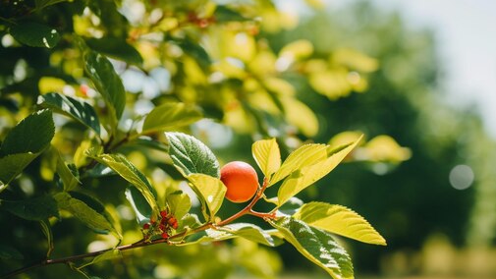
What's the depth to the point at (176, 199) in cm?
About 39.3 centimeters.

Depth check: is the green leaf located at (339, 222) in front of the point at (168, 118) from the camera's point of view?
Yes

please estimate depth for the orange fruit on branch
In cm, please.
The camera is 40.0 centimeters from the orange fruit on branch.

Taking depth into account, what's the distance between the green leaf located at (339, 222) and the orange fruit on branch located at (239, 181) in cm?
~6.5 centimeters

